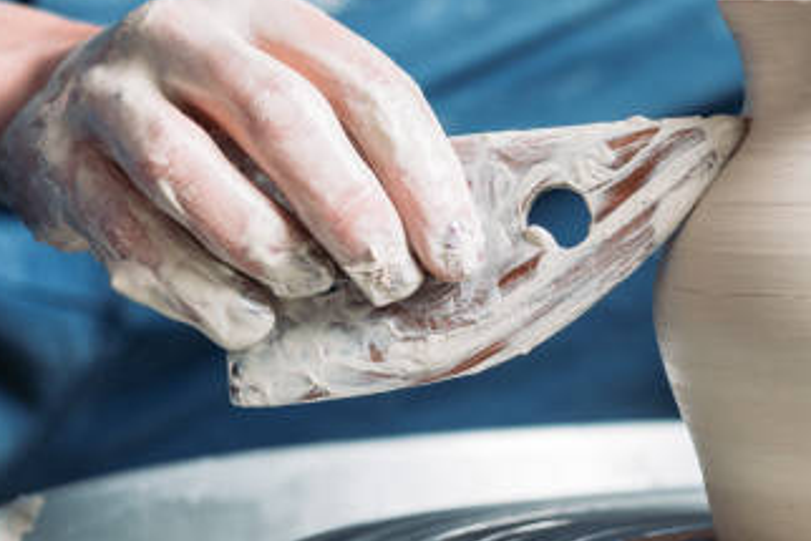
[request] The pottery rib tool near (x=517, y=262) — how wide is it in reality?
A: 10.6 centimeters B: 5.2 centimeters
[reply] B
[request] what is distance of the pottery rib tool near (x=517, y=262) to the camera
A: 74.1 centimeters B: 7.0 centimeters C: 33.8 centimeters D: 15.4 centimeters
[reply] A
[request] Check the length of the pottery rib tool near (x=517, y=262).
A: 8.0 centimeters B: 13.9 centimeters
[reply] B
